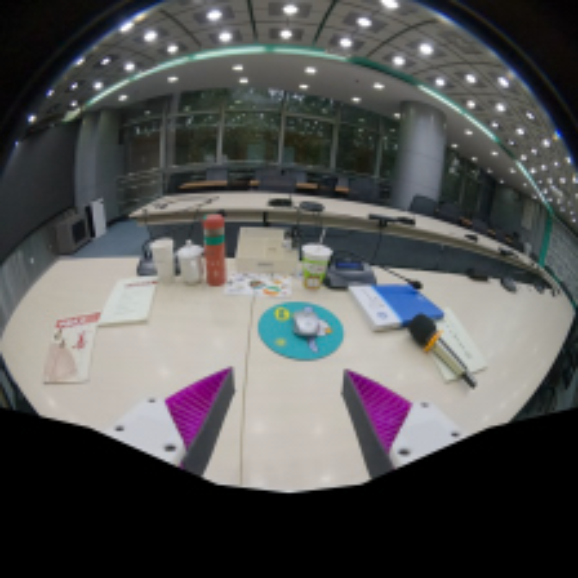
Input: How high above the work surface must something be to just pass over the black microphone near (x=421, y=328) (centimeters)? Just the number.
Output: 7.2
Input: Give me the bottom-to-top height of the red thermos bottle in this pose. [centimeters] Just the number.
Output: 21.9
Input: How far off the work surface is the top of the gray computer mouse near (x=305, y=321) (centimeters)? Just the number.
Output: 3.2
